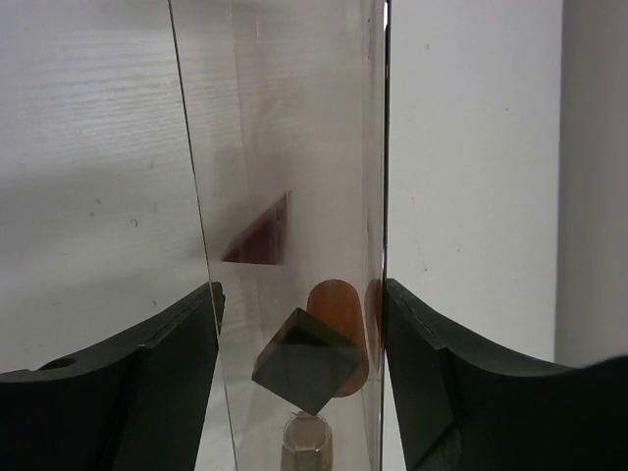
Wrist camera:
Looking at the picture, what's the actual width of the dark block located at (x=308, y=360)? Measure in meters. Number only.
0.031
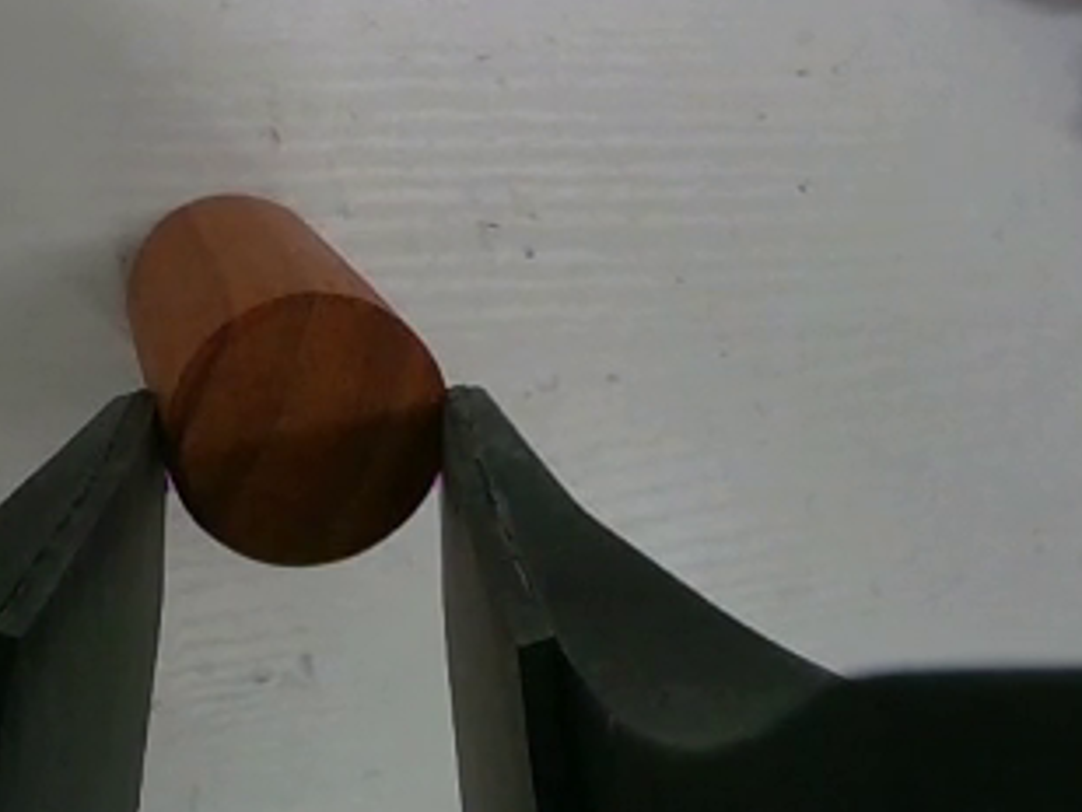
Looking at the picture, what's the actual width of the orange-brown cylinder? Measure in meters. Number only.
0.026
